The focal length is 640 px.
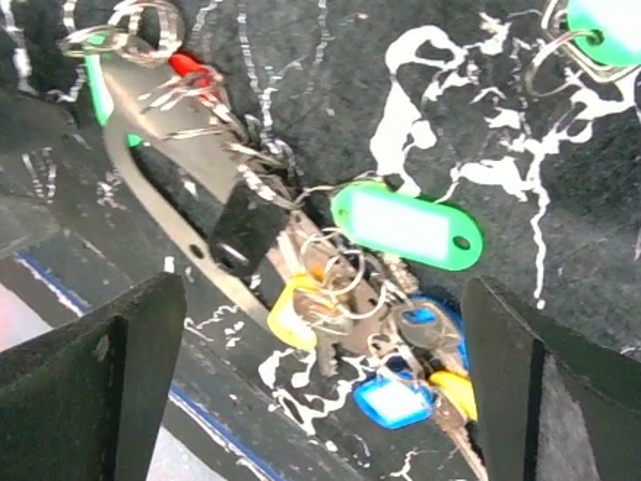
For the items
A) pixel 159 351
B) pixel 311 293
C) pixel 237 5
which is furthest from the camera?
pixel 311 293

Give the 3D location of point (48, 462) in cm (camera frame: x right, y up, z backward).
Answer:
(-3.5, -2.9, -8.4)

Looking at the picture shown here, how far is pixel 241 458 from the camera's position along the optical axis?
0.373m

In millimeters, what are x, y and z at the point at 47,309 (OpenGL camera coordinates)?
(-177, -44, -422)

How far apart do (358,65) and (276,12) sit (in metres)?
0.029

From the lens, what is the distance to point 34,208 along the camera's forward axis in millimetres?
217

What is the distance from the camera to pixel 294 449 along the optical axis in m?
0.341

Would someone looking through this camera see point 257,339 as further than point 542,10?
Yes

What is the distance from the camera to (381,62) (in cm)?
16.9

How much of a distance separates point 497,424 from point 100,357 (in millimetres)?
70

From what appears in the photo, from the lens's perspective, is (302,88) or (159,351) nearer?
(159,351)

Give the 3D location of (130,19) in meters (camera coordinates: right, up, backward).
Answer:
(-0.064, 0.074, -0.213)

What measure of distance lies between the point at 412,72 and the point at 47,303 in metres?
0.333

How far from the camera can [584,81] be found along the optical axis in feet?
0.459

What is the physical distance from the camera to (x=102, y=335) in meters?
0.104

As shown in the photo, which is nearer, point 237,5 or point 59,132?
point 237,5

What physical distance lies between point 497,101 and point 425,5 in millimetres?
30

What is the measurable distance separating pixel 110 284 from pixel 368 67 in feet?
0.762

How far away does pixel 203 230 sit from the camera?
0.870ft

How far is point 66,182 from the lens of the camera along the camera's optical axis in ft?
1.025

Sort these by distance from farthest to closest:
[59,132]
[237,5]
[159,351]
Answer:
[59,132]
[237,5]
[159,351]

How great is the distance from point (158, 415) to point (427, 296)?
0.105 meters

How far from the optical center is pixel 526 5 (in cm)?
13.8
